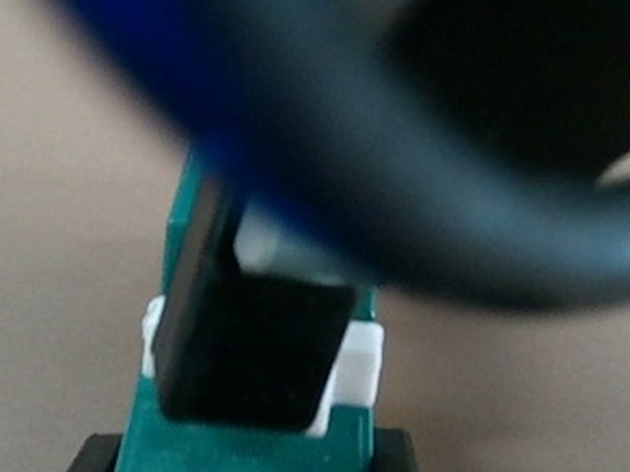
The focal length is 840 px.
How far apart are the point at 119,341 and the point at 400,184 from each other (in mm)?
145

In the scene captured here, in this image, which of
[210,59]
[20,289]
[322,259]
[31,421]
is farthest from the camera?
[20,289]

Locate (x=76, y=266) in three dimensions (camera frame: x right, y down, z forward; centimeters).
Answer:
(-6.0, 0.7, 21.0)

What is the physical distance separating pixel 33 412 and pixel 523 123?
141 mm

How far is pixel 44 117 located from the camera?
25.4 centimetres

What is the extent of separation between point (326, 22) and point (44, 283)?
16.2 centimetres

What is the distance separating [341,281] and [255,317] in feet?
0.042

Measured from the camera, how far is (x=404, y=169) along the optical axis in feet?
0.200

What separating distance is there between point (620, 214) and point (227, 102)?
0.103 ft

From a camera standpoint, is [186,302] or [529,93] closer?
[529,93]

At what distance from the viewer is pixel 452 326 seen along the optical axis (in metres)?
0.204

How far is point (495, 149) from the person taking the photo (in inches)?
2.72

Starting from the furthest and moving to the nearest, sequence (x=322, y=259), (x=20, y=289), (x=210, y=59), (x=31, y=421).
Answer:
1. (x=20, y=289)
2. (x=31, y=421)
3. (x=322, y=259)
4. (x=210, y=59)

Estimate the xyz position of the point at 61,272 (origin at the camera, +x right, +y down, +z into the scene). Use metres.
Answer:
(-0.063, 0.009, 0.207)

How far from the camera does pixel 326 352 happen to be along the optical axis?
4.72 inches

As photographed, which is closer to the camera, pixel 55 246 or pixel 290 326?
pixel 290 326

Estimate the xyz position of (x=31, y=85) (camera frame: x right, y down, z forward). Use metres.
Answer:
(-0.092, -0.049, 0.267)

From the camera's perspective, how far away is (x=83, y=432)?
17.5 centimetres

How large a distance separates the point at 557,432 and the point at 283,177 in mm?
143

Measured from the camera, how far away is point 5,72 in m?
0.272

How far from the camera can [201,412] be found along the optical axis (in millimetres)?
127

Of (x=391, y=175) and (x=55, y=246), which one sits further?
(x=55, y=246)

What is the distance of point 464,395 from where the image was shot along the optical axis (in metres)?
0.190
